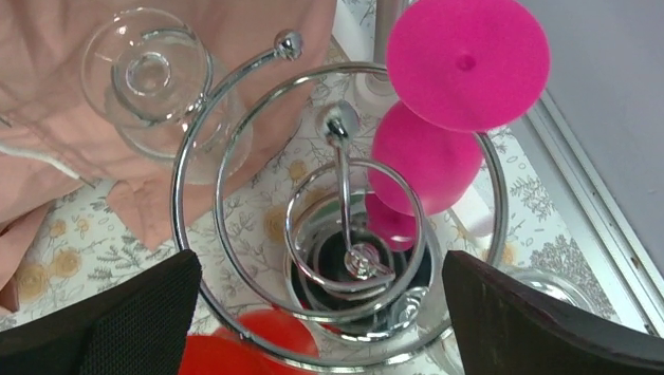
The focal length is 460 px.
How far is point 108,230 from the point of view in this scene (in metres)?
0.454

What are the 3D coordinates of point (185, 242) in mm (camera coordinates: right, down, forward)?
(-64, 24, 199)

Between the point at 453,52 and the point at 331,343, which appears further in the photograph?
the point at 331,343

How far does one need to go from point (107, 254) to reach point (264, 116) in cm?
22.0

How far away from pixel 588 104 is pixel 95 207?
505 millimetres

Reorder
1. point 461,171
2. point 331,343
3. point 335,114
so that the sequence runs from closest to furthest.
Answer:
1. point 335,114
2. point 461,171
3. point 331,343

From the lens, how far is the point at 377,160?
0.314 meters

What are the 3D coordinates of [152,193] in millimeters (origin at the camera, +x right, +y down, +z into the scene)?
(-173, 6, 437)

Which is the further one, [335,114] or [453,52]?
[453,52]

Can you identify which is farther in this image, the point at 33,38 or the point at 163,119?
the point at 33,38

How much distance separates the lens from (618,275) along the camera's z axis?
1.399 feet

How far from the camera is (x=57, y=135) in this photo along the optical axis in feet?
1.058

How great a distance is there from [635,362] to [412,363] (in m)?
0.375

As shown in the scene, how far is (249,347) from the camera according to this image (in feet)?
0.633

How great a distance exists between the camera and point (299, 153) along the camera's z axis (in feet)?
1.526

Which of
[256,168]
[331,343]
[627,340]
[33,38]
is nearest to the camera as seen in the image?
[627,340]

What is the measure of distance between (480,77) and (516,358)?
6.02 inches

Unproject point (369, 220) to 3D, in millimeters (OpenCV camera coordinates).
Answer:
(34, 30, 422)

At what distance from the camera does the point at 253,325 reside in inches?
11.38

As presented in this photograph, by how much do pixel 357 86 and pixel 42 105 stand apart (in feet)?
0.882

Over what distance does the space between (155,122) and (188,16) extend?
0.237ft

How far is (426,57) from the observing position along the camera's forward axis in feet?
0.716

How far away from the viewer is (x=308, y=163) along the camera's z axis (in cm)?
46.2
